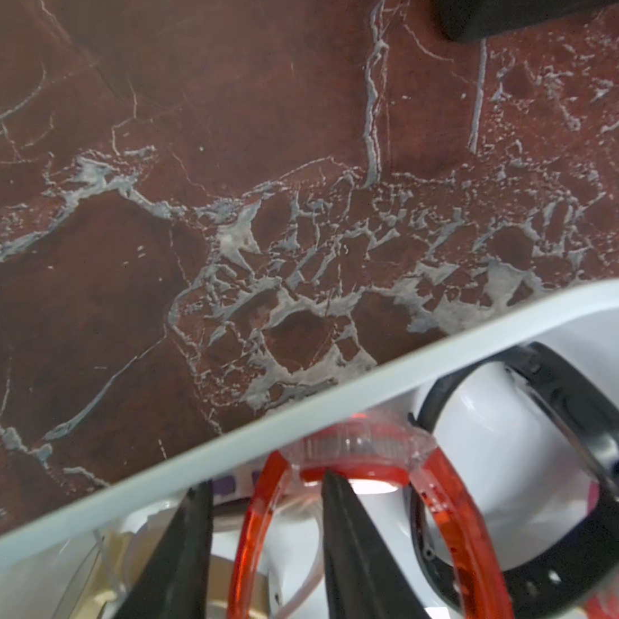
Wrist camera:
In tool terms, how much left/right and up/down until the tool tip points at the black watch (cm)?
Answer:
Right 9 cm, down 4 cm
